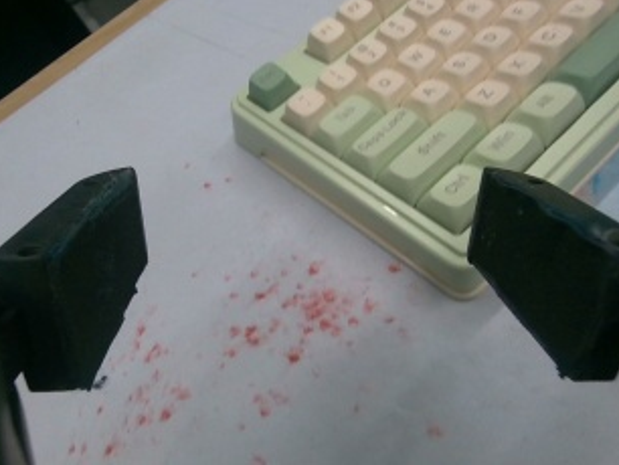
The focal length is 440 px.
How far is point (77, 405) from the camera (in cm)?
17.5
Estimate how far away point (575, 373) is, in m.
0.074
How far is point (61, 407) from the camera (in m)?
0.177
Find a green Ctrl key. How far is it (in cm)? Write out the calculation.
Position in the image: (274, 85)
Endpoints: (254, 102), (284, 72)
Span in the image = √((284 - 254)² + (102 - 72)²) = 42 px
Actual span ≈ 1.9 cm
Distance = focal length · actual span / span in the image = 440 · 1.9 / 42 = 19.9 cm
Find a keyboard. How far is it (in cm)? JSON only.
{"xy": [456, 75], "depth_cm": 17.3}
